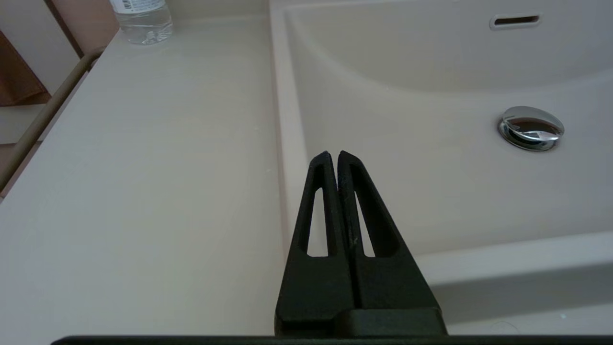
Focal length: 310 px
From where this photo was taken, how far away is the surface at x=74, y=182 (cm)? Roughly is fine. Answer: About 26 cm
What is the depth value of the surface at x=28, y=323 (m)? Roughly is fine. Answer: About 0.19 m
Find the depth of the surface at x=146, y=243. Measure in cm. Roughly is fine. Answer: About 22 cm
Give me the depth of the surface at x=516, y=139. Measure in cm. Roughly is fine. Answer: About 36 cm
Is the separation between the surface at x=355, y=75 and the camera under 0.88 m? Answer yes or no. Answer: Yes
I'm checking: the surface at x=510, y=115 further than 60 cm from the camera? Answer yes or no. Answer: No
